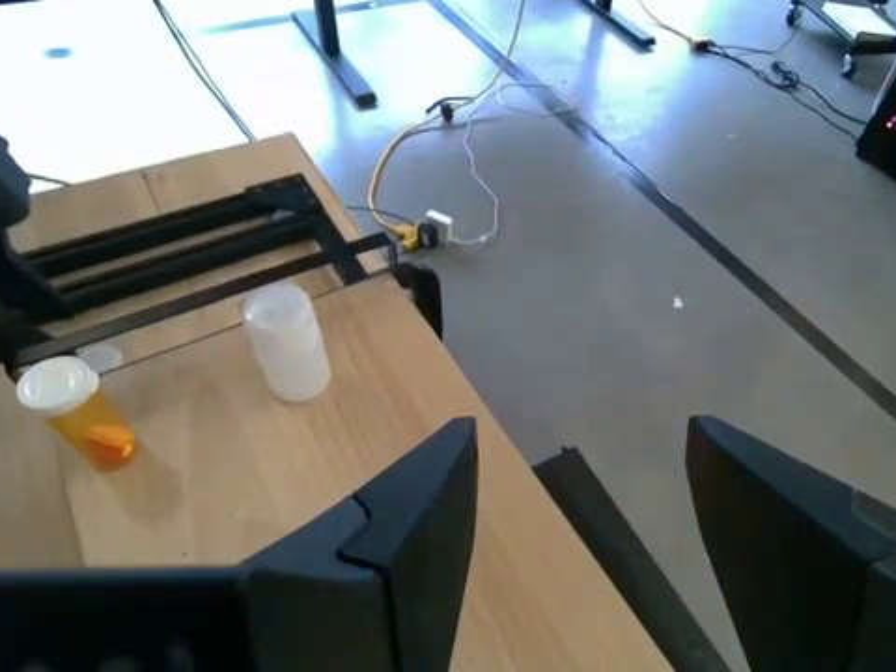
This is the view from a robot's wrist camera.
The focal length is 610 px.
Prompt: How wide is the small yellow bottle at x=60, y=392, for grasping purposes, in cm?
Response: Edge to edge, the small yellow bottle at x=60, y=392 spans 2.6 centimeters.

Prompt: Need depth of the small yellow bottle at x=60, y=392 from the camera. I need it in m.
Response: Seen from the camera, the small yellow bottle at x=60, y=392 lies at a depth of 0.252 meters.

